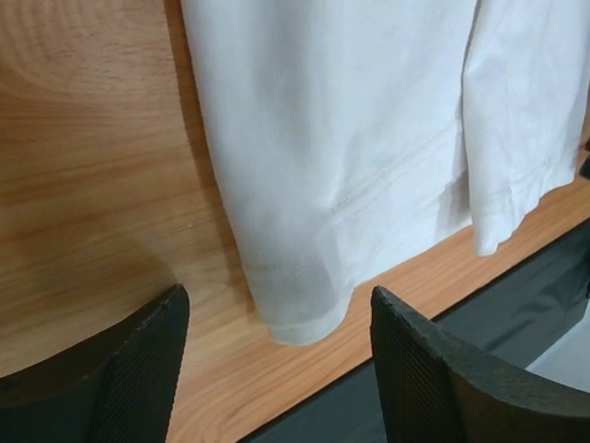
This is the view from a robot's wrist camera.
**Which sits in front relative to the camera, pixel (105,117) or pixel (367,173)?**
pixel (105,117)

**How far away does pixel (507,286) sit from the point where this was shot?**
12.0 inches

**Give the 3D distance separating pixel (367,173) and pixel (507,286).**
7.1 inches

**Say the depth of pixel (204,271).**
6.0 inches

**I want to know how far pixel (332,319) is from the camera.**
6.8 inches

**What's the camera depth reading for pixel (35,158)?**
4.3 inches

**Guess how far pixel (463,386) is from the lens.**
3.0 inches

